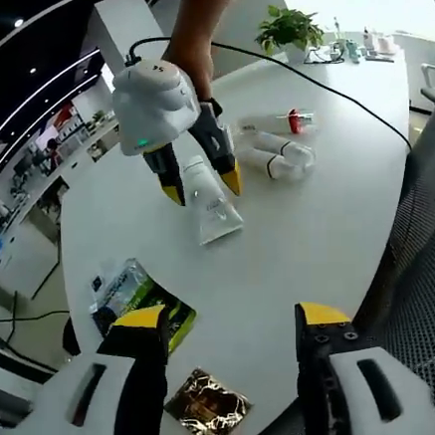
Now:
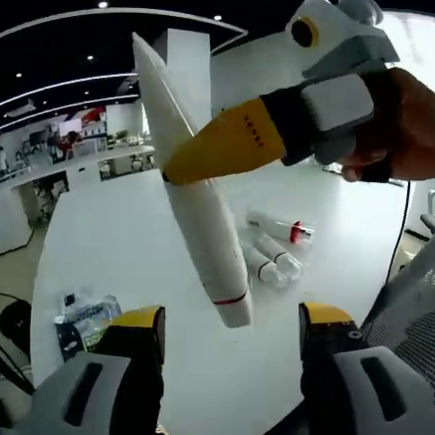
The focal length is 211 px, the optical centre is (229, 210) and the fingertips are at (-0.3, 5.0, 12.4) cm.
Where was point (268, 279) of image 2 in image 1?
[279, 174]
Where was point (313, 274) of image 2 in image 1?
[326, 157]
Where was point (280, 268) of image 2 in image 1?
[289, 159]
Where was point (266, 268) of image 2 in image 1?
[274, 162]
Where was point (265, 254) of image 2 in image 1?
[269, 150]
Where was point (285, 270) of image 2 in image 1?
[295, 160]
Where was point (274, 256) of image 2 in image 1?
[279, 149]
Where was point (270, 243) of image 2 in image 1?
[271, 139]
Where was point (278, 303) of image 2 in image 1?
[298, 197]
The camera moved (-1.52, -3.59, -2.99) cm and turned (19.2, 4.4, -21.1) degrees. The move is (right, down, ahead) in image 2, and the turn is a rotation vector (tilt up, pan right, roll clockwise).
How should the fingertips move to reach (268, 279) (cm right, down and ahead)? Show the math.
Match in image 1: (279, 174)
Lens distortion: too large to triangulate
Depth ~ 30.3 cm
Right of the camera ~ 5.9 cm
Down from the camera ~ 10.4 cm
Offset = (right, down, depth) - fingertips = (5.9, 10.4, 30.3) - (-0.3, 5.0, 12.4) = (6.2, 5.4, 17.9) cm
Is that point where the fingertips would close? no
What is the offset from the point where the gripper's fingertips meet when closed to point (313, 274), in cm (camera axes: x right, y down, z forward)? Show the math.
Match in image 1: (326, 157)
Lens distortion: too large to triangulate
Depth ~ 32.1 cm
Right of the camera ~ 14.0 cm
Down from the camera ~ 10.6 cm
Offset = (right, down, depth) - fingertips = (14.0, 10.6, 32.1) - (-0.3, 5.0, 12.4) = (14.3, 5.6, 19.7) cm
Is that point where the fingertips would close? no
